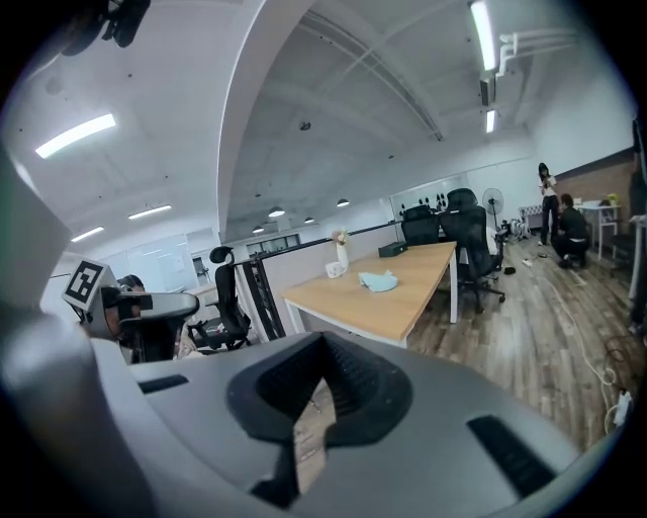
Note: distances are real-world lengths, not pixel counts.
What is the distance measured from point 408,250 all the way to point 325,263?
0.71m

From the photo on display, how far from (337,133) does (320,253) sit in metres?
3.50

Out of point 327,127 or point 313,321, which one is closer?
point 313,321

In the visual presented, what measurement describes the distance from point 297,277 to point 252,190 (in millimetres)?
4726

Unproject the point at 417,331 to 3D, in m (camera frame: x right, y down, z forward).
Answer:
(0.874, 0.713, 1.195)

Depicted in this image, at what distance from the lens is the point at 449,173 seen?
373.6 centimetres

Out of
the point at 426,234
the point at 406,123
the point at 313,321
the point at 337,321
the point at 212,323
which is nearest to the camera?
the point at 337,321

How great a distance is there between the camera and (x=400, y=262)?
2.972ft

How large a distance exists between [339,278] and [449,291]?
1.69 meters

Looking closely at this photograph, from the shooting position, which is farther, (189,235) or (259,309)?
(189,235)

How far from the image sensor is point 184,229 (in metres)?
3.80

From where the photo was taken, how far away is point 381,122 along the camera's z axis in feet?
9.47

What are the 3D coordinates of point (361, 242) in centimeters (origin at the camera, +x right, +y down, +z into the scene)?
(37.7, -12.0, 145.8)

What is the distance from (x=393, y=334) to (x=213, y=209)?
5.78 metres

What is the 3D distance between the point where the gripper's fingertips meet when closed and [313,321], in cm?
105.8

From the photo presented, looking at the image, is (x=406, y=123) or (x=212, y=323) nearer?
(x=212, y=323)

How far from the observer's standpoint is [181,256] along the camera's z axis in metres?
3.71

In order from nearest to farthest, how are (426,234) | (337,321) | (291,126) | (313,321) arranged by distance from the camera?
(337,321) < (313,321) < (426,234) < (291,126)

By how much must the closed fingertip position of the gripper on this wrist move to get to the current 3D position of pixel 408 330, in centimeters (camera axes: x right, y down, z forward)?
(23.4, 14.7, 24.0)

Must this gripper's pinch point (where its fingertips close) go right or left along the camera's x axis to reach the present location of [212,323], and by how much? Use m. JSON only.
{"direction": "left", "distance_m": 1.068}

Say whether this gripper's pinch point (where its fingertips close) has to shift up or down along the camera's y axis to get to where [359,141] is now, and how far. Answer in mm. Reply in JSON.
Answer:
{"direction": "up", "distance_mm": 3169}

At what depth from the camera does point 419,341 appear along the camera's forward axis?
106.6 cm

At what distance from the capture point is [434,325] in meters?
1.18

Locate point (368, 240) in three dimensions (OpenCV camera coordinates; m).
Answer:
(0.471, -0.148, 1.530)

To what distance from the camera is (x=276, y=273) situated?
3.128 ft

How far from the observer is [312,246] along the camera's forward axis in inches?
44.51

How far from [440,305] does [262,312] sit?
1.82 meters
